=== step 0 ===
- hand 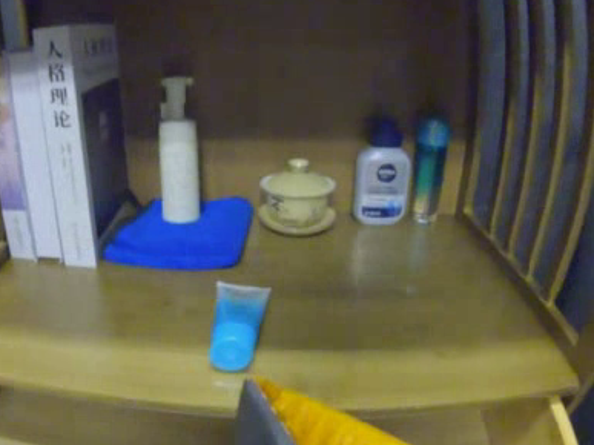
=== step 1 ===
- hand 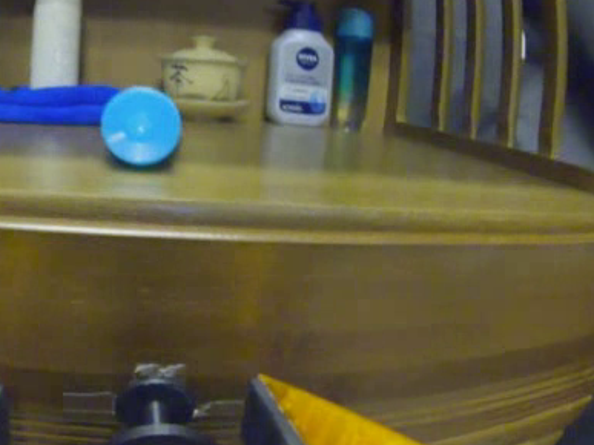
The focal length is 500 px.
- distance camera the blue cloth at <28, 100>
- 297 mm
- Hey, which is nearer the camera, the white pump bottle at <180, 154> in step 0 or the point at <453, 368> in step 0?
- The point at <453, 368> in step 0
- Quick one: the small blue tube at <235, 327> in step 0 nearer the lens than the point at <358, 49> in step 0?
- Yes
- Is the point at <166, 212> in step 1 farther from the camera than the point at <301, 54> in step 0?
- No
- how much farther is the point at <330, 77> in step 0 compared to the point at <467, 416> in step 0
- 110 mm
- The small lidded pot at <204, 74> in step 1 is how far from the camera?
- 389 mm
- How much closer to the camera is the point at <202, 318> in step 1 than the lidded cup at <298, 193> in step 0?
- 383 mm
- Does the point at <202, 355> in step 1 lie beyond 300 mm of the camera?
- No
